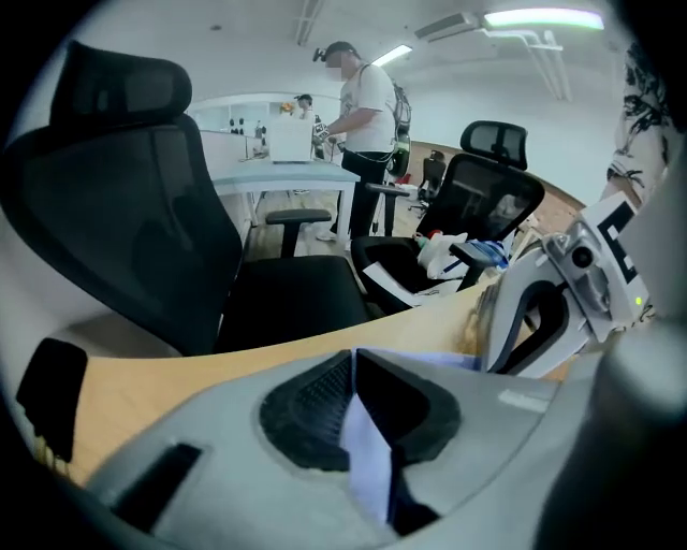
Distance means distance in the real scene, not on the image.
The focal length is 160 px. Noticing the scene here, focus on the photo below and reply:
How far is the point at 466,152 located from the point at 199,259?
1.143 m

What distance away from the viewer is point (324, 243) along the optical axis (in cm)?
169.7

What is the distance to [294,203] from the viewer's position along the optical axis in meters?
2.402

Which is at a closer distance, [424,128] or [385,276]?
[385,276]

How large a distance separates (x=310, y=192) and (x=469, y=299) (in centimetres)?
324.1

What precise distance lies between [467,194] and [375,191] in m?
0.476

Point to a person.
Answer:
(360, 98)

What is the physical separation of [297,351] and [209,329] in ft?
1.262

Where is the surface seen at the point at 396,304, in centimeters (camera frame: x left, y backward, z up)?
(-16.3, -55.6, -11.5)

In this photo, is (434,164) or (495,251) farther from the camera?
(434,164)

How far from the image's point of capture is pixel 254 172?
61.4 centimetres

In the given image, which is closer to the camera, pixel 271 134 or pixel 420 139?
pixel 271 134

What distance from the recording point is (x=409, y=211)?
2.979 meters

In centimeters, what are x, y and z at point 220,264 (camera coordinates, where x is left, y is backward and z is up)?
(38.0, -40.0, 2.1)

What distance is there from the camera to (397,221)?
2.464 meters

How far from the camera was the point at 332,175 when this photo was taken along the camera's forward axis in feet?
2.266

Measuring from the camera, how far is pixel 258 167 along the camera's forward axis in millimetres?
748

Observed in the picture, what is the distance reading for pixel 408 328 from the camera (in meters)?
0.140
